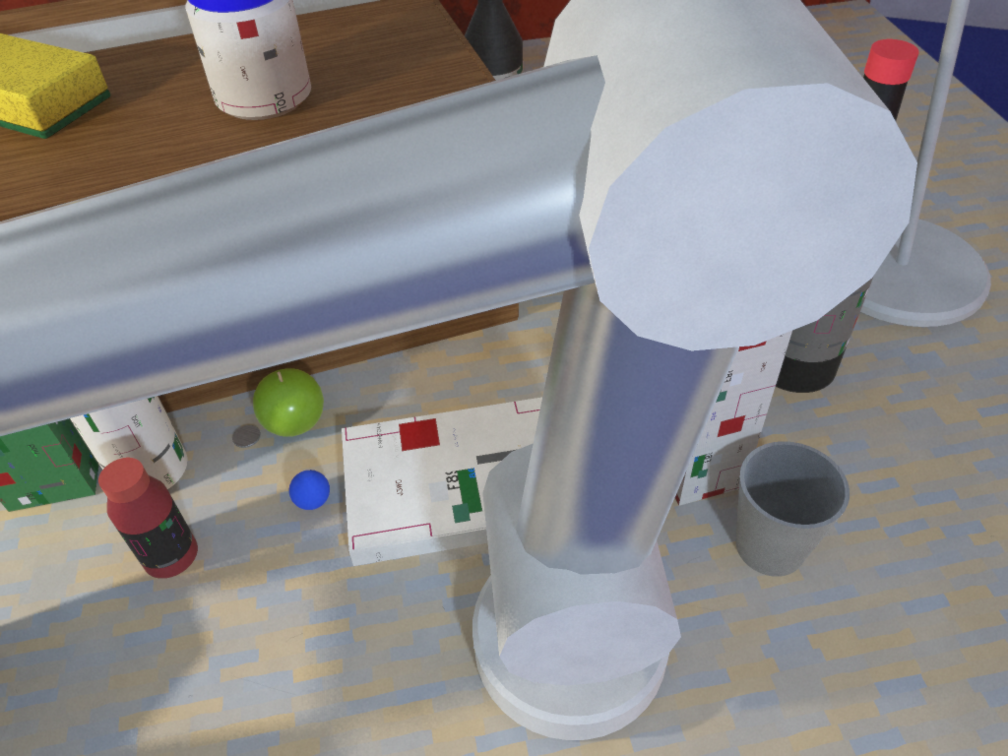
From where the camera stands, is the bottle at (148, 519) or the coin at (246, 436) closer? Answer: bottle
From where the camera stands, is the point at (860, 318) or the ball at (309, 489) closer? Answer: ball at (309, 489)
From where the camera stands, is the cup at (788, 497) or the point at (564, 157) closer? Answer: point at (564, 157)
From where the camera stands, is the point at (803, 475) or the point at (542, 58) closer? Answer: point at (803, 475)
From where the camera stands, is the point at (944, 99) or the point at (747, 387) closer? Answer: point at (747, 387)
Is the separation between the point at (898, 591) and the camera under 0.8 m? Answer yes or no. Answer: yes
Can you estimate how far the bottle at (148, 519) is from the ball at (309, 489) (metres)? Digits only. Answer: 0.120
